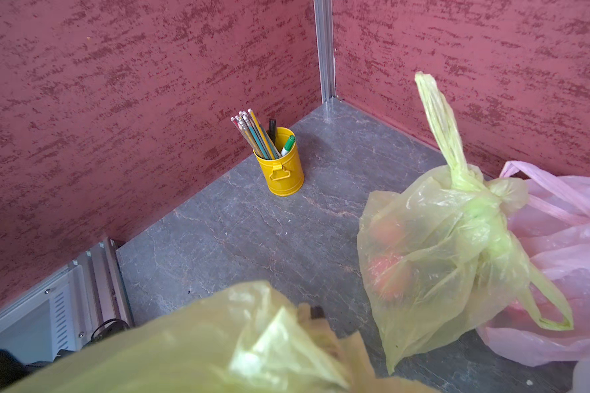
- TCP advance needed to reach the knotted yellow bag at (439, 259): 0.14 metres
- the yellow pencil cup offset from the gripper tips along pointing direction: 0.36 metres
- the yellow pencil cup left-right offset from the fingertips: 0.05 metres to the left
- end effector lateral offset to the knotted yellow bag: 0.16 metres to the right
